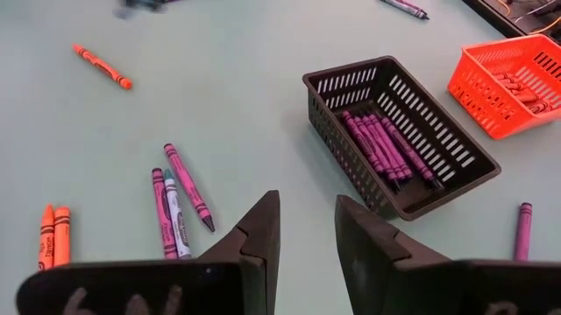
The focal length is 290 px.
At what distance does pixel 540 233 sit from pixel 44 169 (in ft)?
1.426

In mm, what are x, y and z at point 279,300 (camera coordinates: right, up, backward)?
(-4, -100, -196)

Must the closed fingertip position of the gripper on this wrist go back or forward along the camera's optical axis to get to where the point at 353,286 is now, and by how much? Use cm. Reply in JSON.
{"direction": "back", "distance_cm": 2.7}

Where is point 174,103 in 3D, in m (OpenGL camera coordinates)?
(-0.111, 0.054, -0.286)

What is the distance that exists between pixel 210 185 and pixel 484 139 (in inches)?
11.97

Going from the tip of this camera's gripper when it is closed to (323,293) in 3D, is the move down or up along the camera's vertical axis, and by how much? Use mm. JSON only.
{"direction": "down", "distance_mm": 78}

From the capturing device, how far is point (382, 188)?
20.5 cm

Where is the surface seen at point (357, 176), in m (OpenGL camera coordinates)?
(0.062, -0.016, -0.241)

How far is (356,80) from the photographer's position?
11.42 inches

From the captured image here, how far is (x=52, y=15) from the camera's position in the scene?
0.332 m

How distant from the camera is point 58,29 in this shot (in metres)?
0.320

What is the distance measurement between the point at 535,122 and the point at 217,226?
0.338 meters

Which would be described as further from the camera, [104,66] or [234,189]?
[104,66]

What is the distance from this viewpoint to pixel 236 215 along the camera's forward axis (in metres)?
0.229

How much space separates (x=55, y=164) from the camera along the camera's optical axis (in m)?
0.231

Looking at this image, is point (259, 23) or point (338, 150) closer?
point (338, 150)

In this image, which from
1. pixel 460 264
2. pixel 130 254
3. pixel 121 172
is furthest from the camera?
pixel 121 172

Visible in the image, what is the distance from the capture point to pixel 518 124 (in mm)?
292

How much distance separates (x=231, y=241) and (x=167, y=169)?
19.0 centimetres

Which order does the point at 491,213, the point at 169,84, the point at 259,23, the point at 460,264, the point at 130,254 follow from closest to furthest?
1. the point at 460,264
2. the point at 130,254
3. the point at 491,213
4. the point at 169,84
5. the point at 259,23

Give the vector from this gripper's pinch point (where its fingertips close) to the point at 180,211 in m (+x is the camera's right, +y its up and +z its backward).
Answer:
(-0.090, -0.023, -0.106)

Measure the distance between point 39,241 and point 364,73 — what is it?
304 mm

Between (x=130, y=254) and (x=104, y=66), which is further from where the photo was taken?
(x=104, y=66)

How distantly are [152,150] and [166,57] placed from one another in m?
0.129

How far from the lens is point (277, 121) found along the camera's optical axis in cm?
29.2

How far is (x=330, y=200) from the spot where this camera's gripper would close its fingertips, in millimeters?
142

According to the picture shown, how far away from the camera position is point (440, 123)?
0.261m
